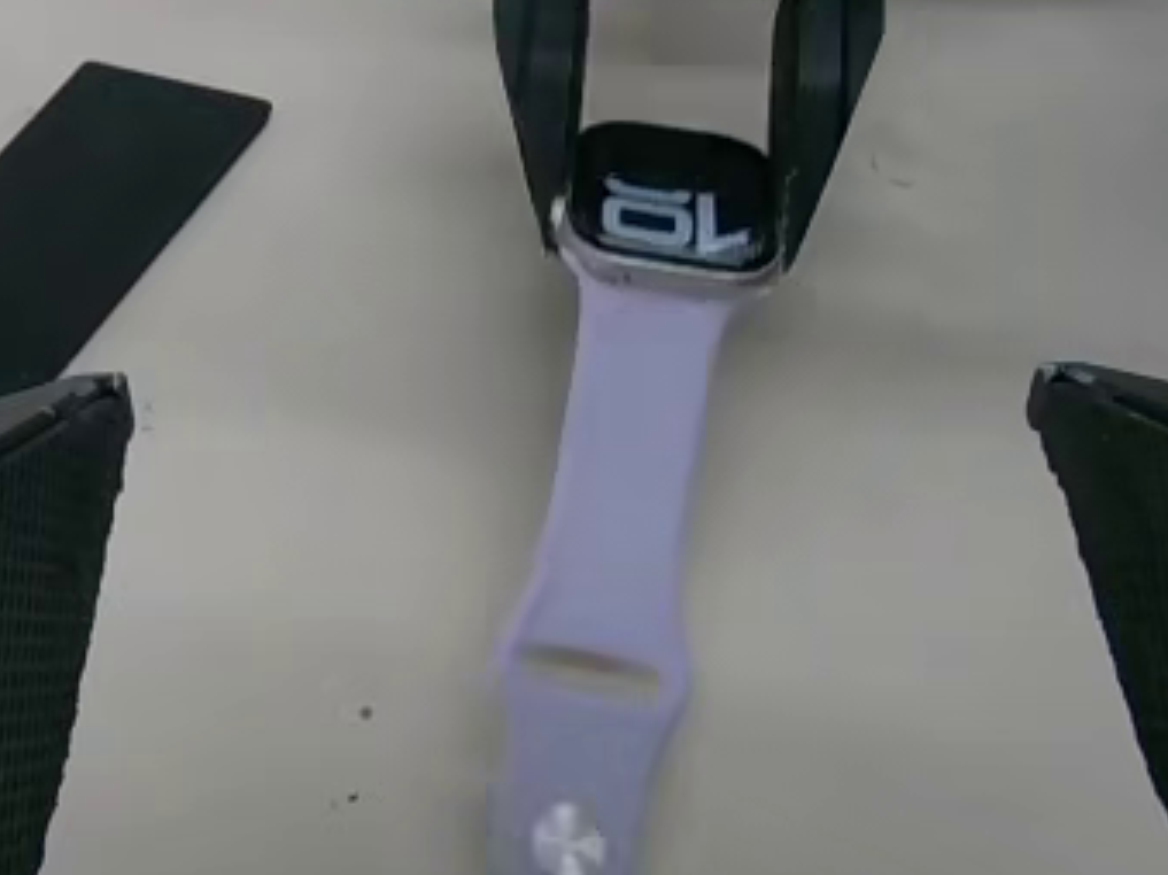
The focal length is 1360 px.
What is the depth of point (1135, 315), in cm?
25.3
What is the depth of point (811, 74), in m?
0.226
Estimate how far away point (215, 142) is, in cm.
32.4
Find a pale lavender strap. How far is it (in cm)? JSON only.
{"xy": [597, 673], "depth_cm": 21.5}
